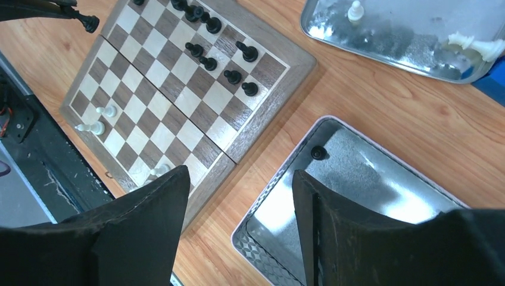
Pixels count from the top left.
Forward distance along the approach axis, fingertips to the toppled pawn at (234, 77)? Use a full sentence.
Looking down the gripper's axis, the fingertips are behind the toppled pawn at (234, 77) by 15.8 cm.
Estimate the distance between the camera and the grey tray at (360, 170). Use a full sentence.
The photo places the grey tray at (360, 170) at a depth of 26.9 cm.
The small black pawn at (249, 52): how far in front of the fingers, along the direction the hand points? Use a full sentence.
Only counting the approach direction, the small black pawn at (249, 52) is forward of the fingertip plane by 16.7 cm.
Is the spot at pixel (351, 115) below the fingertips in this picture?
No.
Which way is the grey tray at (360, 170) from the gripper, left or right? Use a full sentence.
From the hand's current position, the grey tray at (360, 170) is to the right.
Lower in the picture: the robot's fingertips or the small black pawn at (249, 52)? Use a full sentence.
The robot's fingertips are lower in the picture.
